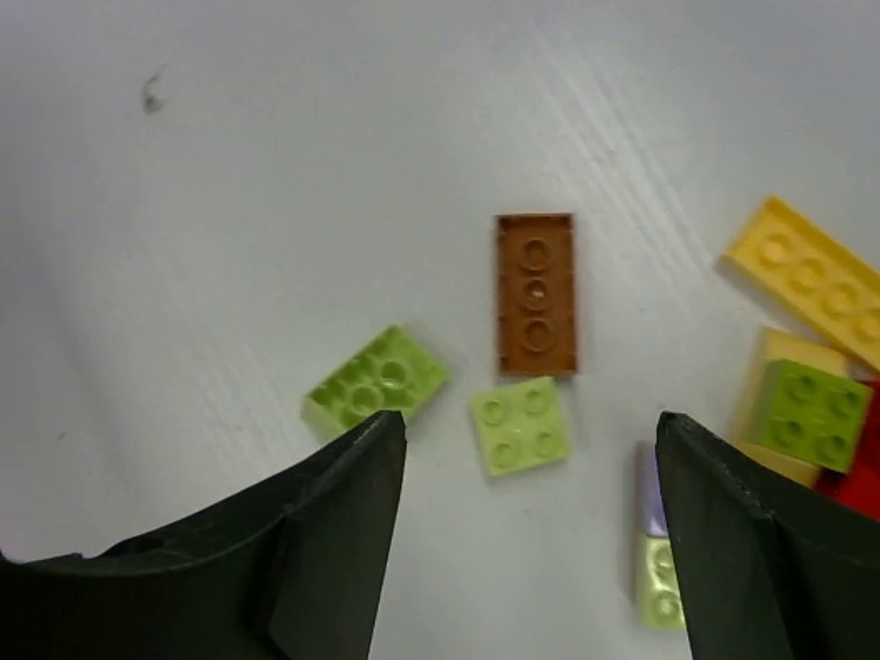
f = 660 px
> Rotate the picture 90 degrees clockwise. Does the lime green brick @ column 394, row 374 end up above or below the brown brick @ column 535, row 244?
Above
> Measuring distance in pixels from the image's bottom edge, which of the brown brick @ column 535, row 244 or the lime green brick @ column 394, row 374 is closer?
The lime green brick
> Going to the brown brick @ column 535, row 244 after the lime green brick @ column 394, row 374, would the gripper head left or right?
Right
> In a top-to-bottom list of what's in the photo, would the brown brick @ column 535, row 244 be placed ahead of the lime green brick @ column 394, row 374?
Yes
